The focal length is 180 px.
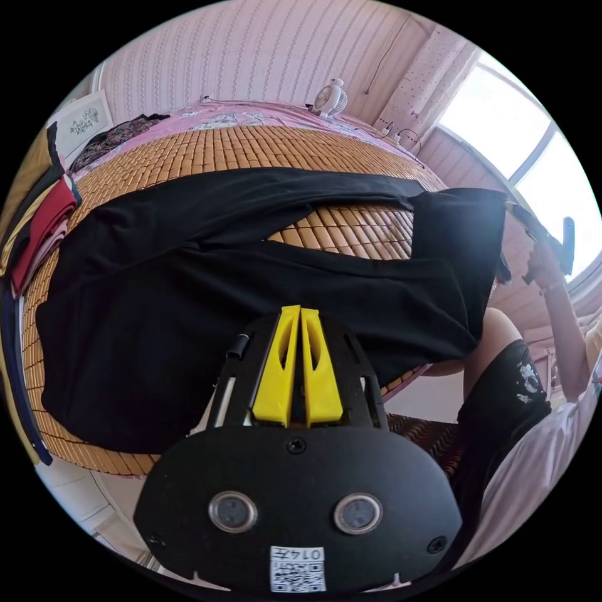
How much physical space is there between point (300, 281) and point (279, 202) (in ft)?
0.549

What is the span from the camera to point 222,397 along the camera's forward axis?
64mm

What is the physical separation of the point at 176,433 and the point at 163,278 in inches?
7.10

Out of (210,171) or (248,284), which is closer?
(248,284)

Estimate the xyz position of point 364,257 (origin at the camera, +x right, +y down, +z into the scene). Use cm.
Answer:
(10.9, -8.7, 29.3)

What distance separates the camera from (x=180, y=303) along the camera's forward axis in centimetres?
17.6

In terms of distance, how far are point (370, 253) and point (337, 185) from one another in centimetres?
20.7

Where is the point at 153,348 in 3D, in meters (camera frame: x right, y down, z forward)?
(-0.162, 0.046, 0.149)

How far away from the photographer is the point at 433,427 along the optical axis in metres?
0.366

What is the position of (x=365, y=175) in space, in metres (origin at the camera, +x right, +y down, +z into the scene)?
(0.203, -0.418, 0.451)

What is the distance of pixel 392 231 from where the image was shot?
352mm

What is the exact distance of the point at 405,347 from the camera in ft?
0.745

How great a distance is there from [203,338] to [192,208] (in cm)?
21.4

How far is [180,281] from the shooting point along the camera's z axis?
18.1cm

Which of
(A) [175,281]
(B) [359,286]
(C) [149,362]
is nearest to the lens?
(C) [149,362]

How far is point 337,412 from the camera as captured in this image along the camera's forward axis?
2.38 inches

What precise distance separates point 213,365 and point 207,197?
272 mm

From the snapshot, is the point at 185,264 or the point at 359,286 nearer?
the point at 185,264

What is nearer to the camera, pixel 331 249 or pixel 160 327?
pixel 160 327

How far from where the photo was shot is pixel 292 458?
0.138 feet

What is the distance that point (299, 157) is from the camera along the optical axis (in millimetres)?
409

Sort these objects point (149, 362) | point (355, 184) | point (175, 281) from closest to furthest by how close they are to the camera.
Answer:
point (149, 362)
point (175, 281)
point (355, 184)

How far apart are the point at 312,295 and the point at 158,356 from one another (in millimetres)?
196
